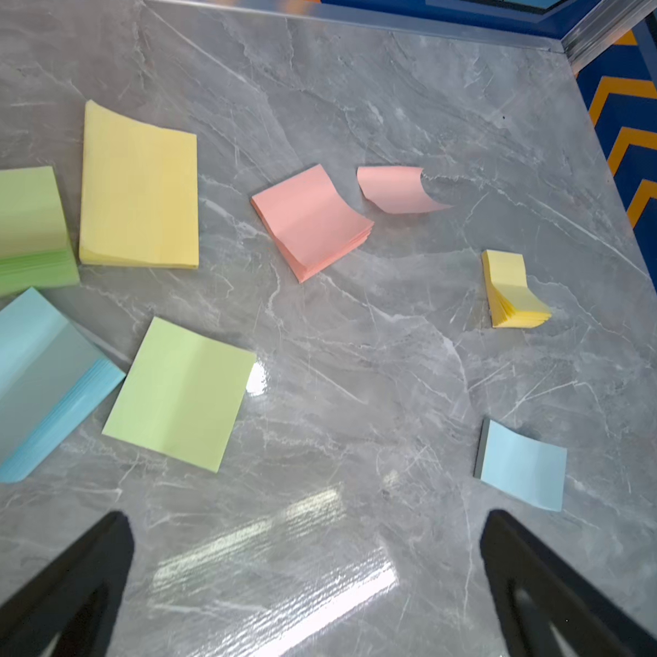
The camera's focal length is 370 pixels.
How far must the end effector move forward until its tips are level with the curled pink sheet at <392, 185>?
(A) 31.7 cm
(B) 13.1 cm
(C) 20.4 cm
A
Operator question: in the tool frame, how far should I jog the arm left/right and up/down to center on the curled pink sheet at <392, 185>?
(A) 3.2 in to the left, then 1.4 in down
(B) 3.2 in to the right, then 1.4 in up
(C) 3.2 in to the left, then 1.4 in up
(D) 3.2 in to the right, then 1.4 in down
B
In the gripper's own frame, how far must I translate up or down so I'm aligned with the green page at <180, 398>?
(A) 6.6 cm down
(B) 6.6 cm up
A
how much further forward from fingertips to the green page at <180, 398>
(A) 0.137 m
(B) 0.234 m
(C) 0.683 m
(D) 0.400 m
A
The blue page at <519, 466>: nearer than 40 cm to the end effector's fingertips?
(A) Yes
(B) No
A
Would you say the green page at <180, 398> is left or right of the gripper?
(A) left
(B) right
A
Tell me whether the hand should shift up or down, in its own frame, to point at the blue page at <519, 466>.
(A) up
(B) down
B
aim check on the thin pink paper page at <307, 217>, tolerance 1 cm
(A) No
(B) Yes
A
